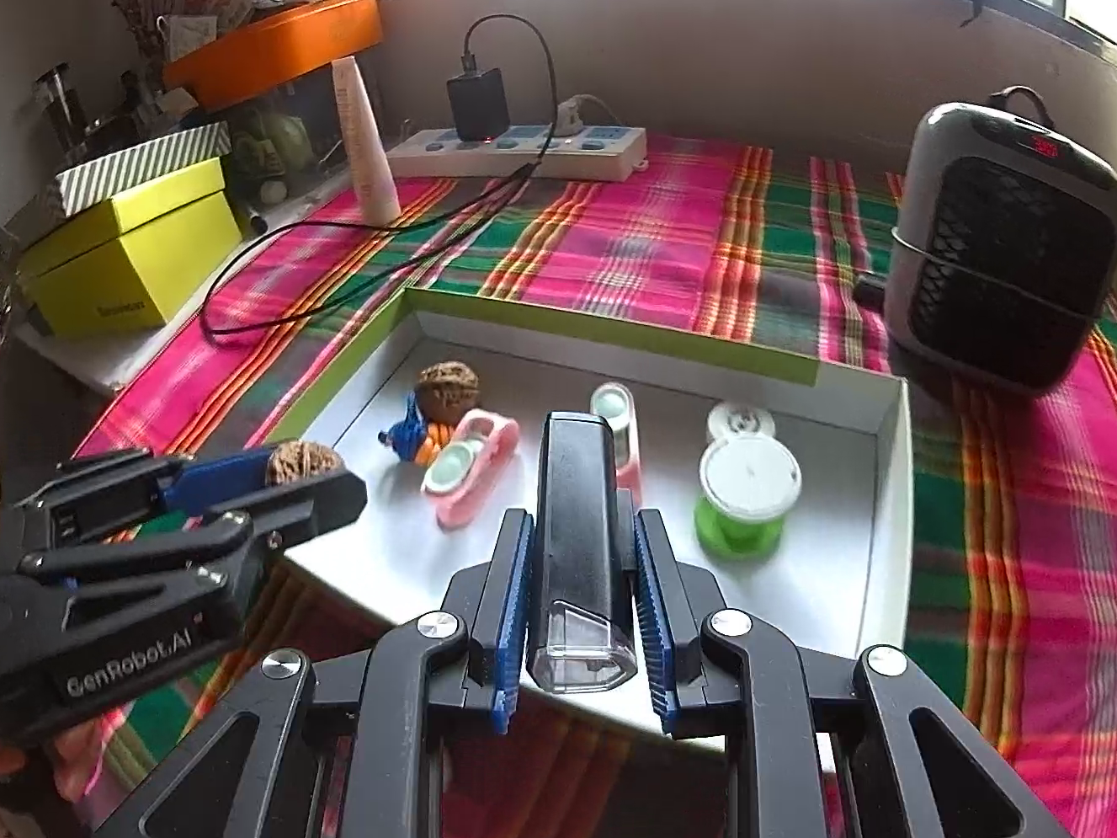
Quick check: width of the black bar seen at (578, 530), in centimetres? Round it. The width of the black bar seen at (578, 530) is 2 centimetres.
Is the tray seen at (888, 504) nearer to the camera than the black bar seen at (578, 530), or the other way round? Out of the black bar seen at (578, 530) and the tray seen at (888, 504), closest to the camera is the black bar.
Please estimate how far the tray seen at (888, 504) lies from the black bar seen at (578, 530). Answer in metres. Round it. The real-world distance between the tray seen at (888, 504) and the black bar seen at (578, 530) is approximately 0.13 metres.
